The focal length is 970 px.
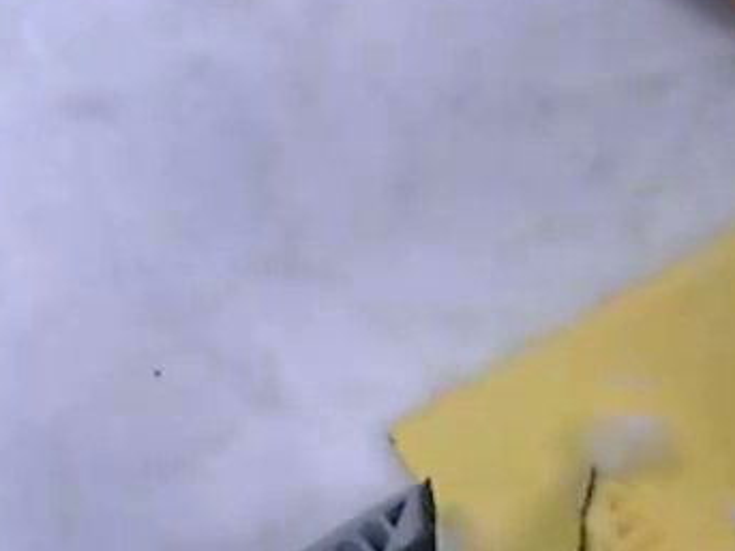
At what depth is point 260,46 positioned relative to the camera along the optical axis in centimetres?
12.7

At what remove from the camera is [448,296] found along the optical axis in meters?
0.127

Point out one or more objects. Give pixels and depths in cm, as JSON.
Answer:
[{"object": "yellow triangle", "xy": [663, 371], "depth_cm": 11.7}]

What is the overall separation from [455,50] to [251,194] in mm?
32

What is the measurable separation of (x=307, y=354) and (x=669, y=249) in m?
0.050

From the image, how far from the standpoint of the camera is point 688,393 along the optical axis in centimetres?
11.6

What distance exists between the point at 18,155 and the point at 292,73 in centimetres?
4.0

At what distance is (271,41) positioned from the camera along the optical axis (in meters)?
0.127

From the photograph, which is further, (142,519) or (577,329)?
(142,519)

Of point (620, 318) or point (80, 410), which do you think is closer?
point (620, 318)

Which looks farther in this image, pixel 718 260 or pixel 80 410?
pixel 80 410

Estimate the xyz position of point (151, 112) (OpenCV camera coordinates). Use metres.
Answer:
(-0.028, -0.021, 0.132)

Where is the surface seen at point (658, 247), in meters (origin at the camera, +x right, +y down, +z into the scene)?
(0.037, -0.004, 0.119)

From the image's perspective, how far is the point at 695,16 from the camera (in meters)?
0.114

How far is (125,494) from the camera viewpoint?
0.144m

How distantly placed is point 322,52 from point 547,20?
0.028 meters

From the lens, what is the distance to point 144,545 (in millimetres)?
145

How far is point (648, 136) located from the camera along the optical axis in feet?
0.384
